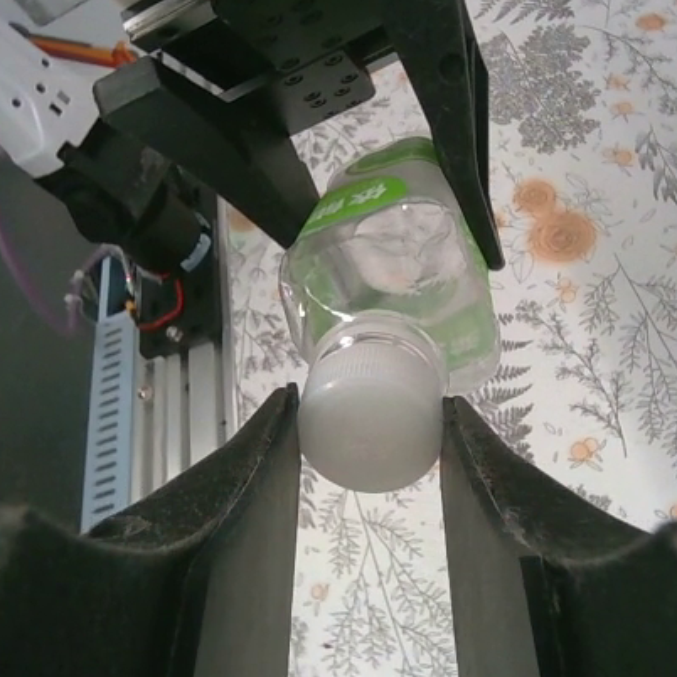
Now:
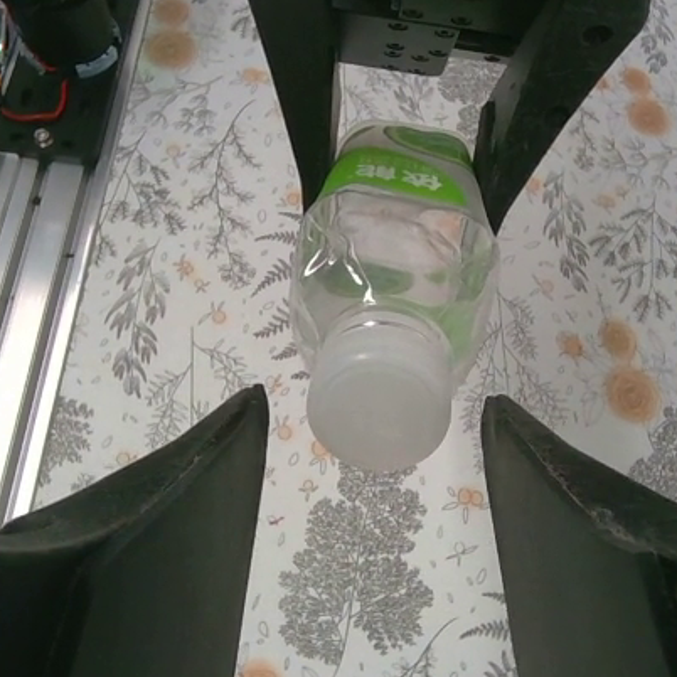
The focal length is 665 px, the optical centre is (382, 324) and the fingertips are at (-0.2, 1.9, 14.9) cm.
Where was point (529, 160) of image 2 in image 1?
[460, 118]
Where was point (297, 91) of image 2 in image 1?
[228, 185]
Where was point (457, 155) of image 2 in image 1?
[410, 153]
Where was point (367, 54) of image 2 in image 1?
[304, 115]
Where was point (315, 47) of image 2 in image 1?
[208, 143]
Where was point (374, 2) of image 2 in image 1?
[266, 73]
